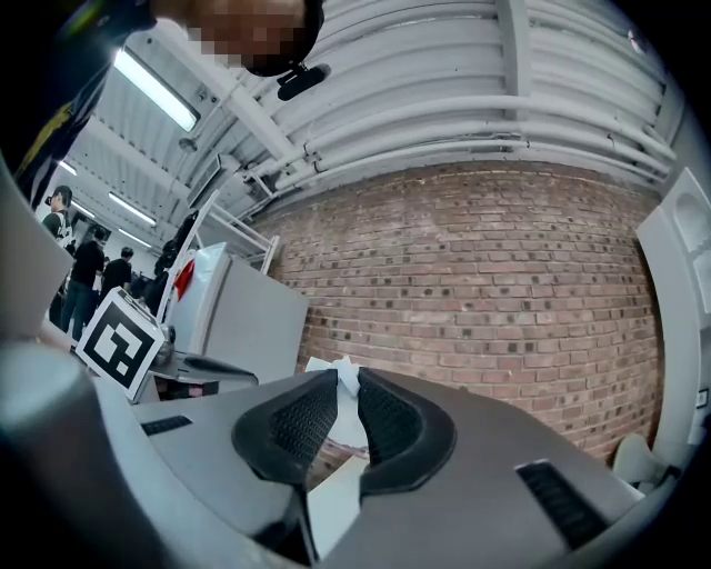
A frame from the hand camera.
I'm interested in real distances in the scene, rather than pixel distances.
As the crow flies, pixel (289,373) to pixel (240,239) is 99cm.
Out of pixel (278,308) and pixel (257,235), closest to the camera is pixel (278,308).
The estimated distance from pixel (258,280) to pixel (203,273) is 21cm.
